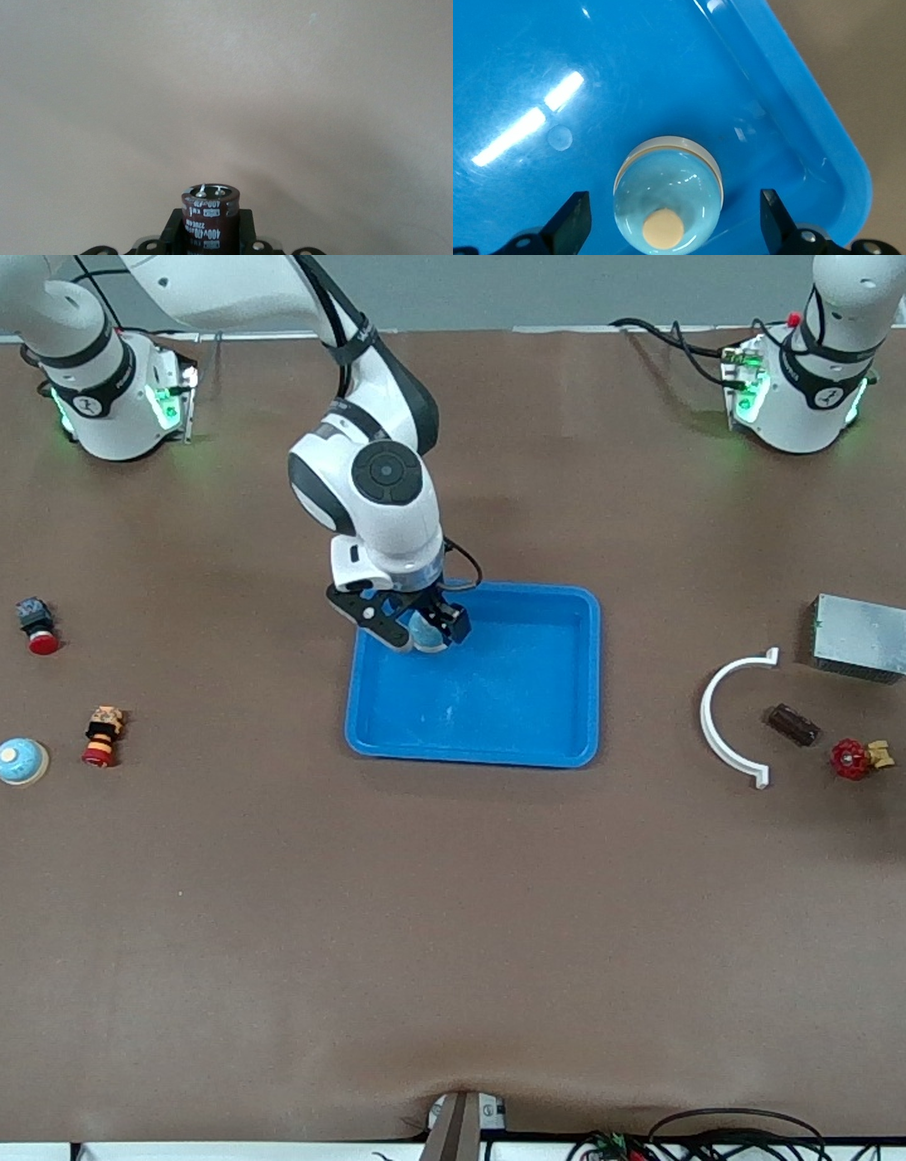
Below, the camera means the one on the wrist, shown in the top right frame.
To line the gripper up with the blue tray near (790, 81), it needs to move 5.7 cm to the right.
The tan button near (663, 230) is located 2.5 cm from the end effector's fingertips.
